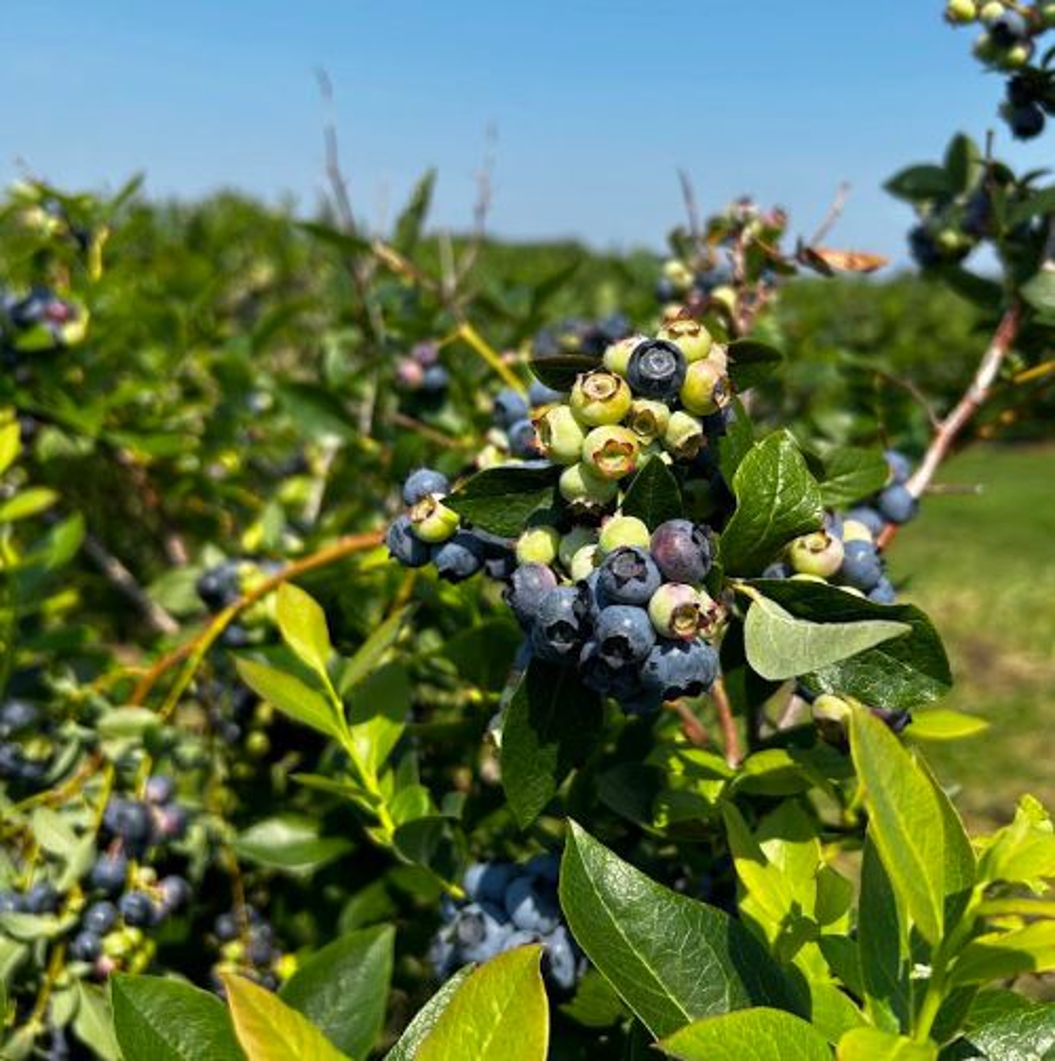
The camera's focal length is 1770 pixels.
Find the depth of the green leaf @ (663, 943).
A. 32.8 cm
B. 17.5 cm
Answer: A. 32.8 cm
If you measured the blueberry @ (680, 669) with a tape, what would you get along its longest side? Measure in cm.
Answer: 1.5 cm
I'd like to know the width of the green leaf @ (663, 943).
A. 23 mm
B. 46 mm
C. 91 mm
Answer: A. 23 mm
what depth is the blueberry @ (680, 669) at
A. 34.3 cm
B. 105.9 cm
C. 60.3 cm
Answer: A. 34.3 cm
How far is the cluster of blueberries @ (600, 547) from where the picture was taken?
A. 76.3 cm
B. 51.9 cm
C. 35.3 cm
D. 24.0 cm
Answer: C. 35.3 cm
